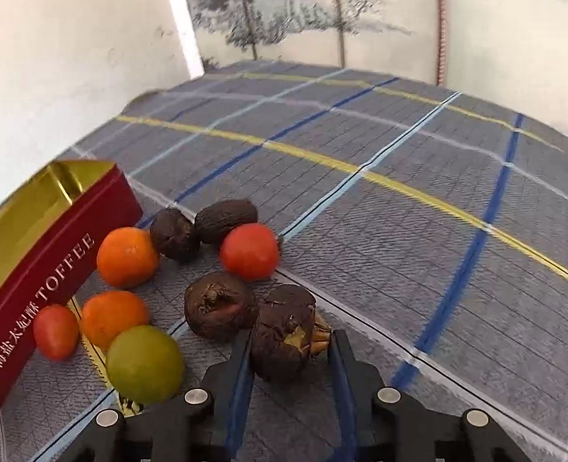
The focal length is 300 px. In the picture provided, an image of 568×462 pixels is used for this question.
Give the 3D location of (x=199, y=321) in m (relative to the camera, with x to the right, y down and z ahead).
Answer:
(-0.039, 0.041, 0.129)

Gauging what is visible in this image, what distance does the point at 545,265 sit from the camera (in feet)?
0.444

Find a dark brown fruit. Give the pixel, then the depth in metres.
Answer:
(287, 336), 0.099 metres

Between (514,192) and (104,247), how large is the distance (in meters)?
0.292

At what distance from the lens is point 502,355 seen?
4.16 inches

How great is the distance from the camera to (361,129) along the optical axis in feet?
0.922

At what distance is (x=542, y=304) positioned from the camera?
0.387 ft

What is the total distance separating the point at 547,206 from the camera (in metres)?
0.172

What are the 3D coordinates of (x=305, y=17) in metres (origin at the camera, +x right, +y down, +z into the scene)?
(0.077, -0.859, 0.979)

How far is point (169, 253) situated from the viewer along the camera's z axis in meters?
0.164

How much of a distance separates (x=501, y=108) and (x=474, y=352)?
39.1 centimetres

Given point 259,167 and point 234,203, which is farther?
point 259,167

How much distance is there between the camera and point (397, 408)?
0.065 m

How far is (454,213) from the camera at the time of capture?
0.178 meters

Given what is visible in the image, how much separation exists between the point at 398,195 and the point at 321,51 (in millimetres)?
1095

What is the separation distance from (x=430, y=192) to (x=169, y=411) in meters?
0.205

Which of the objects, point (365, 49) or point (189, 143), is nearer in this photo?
point (189, 143)

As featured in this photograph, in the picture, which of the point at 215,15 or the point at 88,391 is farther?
the point at 215,15
